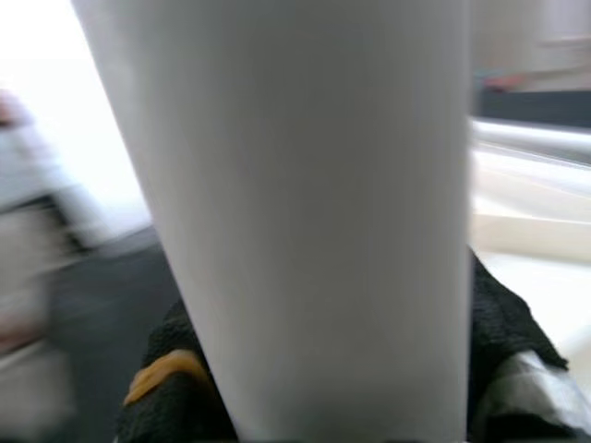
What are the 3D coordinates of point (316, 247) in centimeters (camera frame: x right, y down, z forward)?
(0.3, 0.4, 5.4)

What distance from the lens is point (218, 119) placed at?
0.154ft

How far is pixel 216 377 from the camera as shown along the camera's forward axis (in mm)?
61

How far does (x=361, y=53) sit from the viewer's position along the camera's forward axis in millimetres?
44

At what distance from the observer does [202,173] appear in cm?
5.1

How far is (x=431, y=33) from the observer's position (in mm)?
45

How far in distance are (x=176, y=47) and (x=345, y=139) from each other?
0.023 meters

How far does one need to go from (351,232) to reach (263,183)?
0.56 inches

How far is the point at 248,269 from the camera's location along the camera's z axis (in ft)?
0.184

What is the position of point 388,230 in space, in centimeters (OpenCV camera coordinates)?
(1.3, 0.2, 5.3)

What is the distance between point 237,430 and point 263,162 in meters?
0.046

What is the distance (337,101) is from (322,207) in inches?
0.55

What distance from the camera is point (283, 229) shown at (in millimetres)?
52

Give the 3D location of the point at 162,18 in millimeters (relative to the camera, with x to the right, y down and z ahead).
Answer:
(-15, -23, 43)

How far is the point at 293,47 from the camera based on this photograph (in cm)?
4.3

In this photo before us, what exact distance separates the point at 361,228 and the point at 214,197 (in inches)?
0.83

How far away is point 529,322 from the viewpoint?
6.7 centimetres
